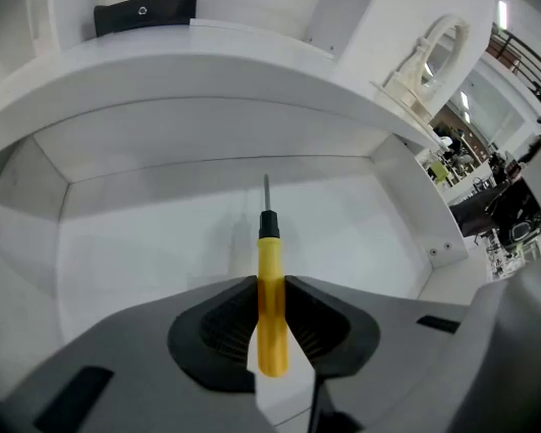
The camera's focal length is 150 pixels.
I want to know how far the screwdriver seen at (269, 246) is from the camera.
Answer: about 11.9 cm
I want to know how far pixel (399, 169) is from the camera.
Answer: about 24.9 cm
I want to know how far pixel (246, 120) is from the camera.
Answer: about 12.9 cm
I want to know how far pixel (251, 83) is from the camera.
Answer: about 4.7 cm
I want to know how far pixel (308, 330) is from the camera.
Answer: about 7.5 cm
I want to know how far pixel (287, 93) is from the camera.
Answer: about 5.6 cm
